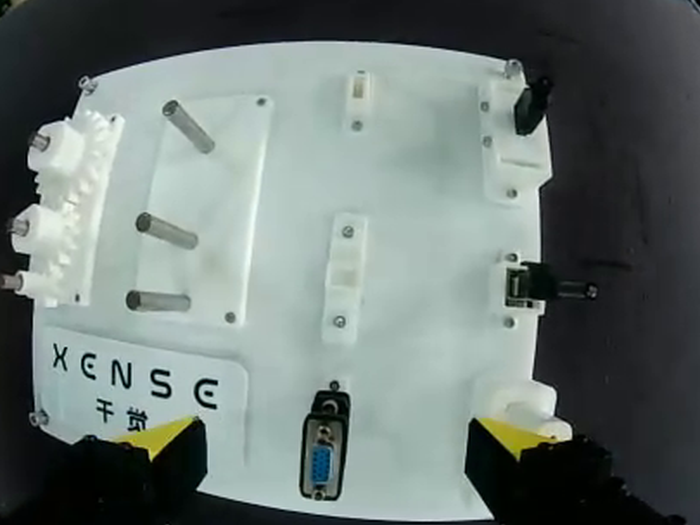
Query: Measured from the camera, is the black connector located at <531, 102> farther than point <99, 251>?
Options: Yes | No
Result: No
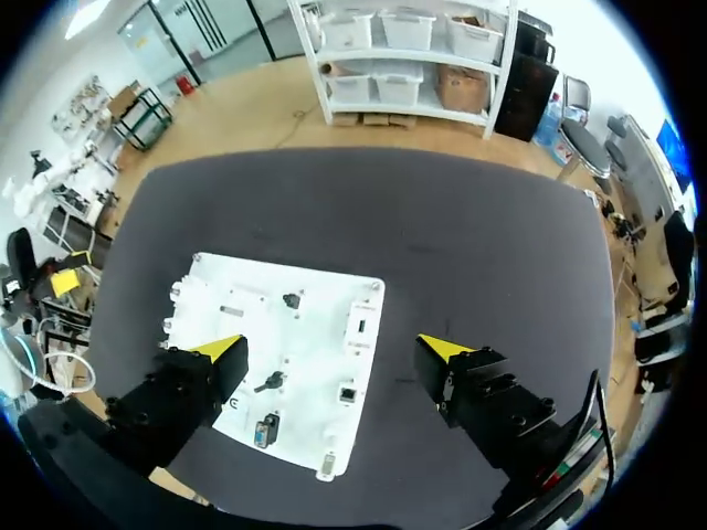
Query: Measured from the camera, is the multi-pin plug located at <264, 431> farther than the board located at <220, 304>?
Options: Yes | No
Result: No
